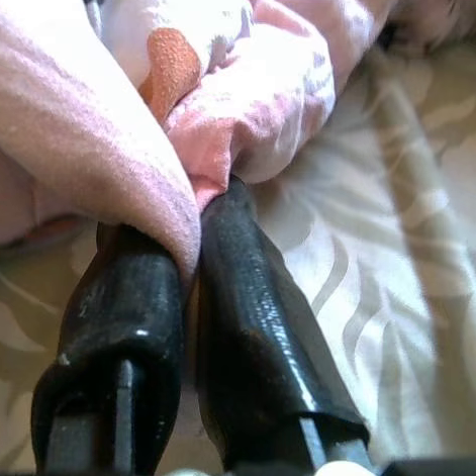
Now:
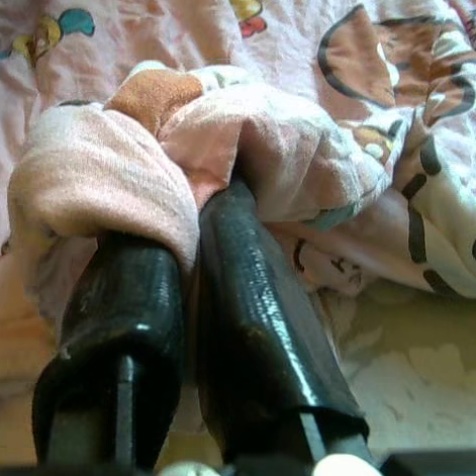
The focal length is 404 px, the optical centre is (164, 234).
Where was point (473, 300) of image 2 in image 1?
out of view
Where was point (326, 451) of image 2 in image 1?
on the gripper
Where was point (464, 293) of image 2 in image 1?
out of view
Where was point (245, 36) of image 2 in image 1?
out of view
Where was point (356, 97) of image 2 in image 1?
out of view
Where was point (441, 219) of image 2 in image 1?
out of view
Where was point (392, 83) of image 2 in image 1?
out of view
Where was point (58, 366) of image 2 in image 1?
on the gripper
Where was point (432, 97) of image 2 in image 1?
out of view
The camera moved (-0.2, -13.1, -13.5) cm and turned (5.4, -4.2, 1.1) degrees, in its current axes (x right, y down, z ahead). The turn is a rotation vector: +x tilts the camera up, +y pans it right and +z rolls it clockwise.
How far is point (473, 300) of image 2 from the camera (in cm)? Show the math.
In image 1: out of view, so can't triangulate
Depth ≈ 31.8 cm
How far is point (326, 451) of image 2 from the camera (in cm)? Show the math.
In image 1: it moves with the camera, so can't triangulate
Depth ≈ 6.4 cm
